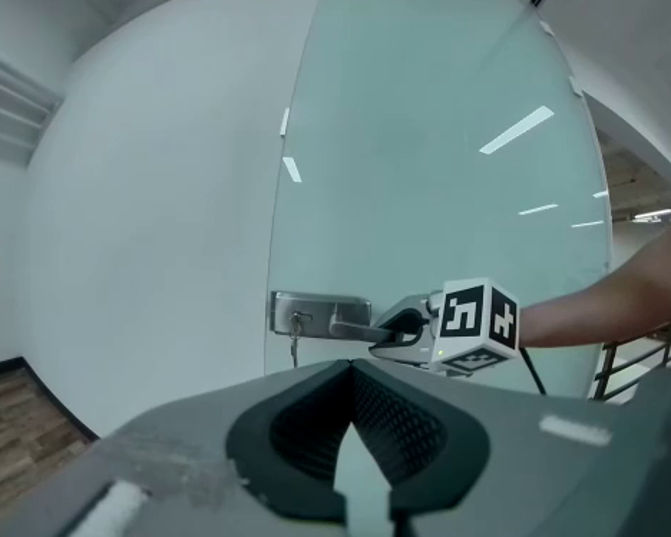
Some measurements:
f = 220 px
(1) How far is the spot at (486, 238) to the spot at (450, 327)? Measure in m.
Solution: Approximately 0.344 meters.
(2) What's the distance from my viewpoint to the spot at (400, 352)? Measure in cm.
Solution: About 28.6 centimeters from the camera.
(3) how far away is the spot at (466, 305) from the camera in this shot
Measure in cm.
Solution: Estimated at 21.5 centimeters.
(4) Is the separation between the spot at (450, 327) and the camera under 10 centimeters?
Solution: No.
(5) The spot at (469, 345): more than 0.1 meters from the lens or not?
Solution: Yes.
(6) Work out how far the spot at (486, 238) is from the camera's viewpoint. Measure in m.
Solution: 0.444 meters, roughly.
